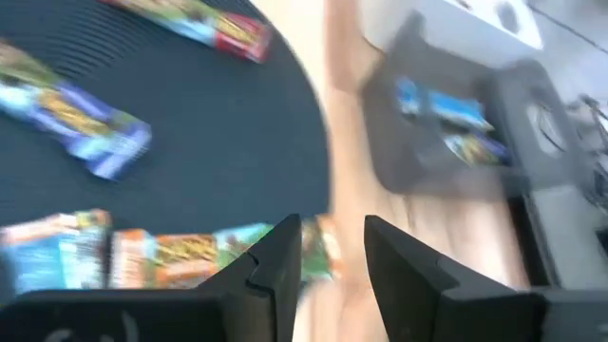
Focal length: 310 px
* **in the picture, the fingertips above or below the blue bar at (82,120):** below
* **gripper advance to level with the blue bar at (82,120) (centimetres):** 7
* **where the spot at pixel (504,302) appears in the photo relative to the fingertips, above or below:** below
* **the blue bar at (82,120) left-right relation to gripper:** left
